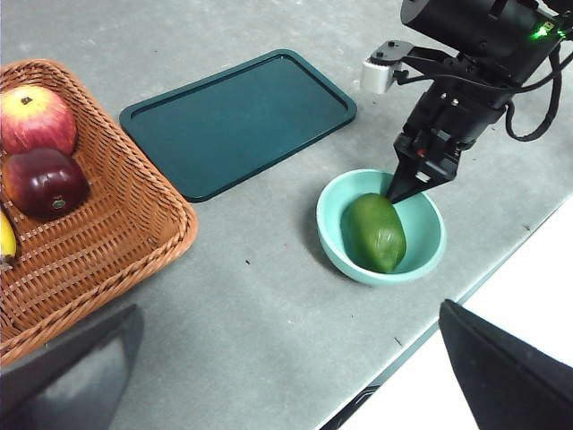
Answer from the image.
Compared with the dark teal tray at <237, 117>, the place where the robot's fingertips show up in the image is lower.
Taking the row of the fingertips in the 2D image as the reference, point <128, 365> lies below it.
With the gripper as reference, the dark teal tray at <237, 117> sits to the left.
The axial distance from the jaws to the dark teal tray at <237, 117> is 0.41 meters.
